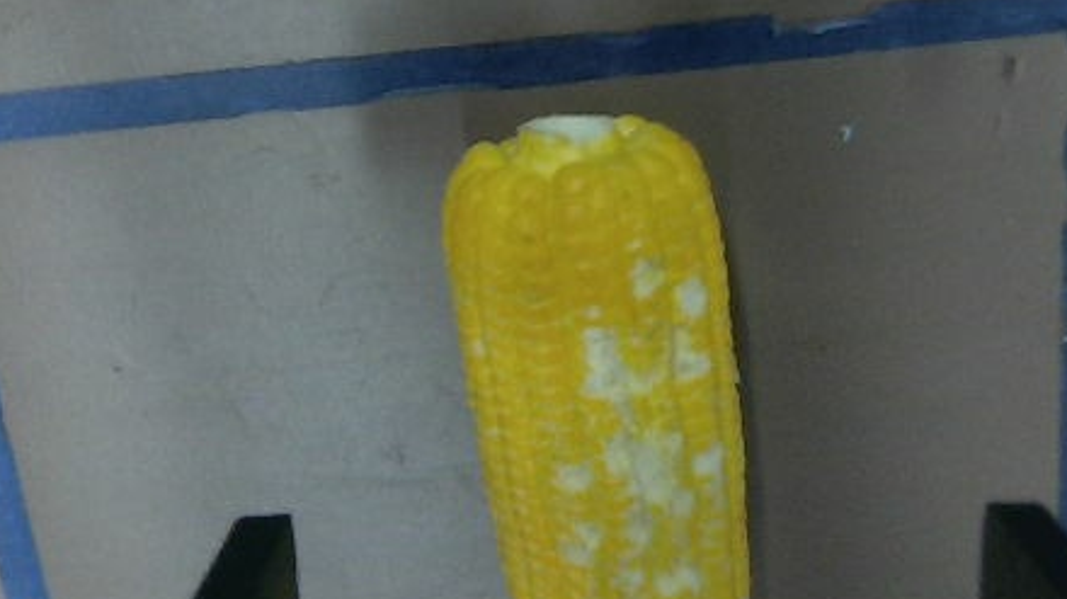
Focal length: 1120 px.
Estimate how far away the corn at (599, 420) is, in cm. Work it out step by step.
True size ≈ 4.8 cm
Opposite edges: (478, 437), (738, 402)
Size in the image = √((738 − 478)² + (437 − 402)²) = 262 px
Depth = focal length × true size / size in the image = 1120 × 4.8 / 262 = 20.5 cm
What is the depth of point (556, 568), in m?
0.20
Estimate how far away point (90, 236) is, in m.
0.23
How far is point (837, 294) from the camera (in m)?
0.24
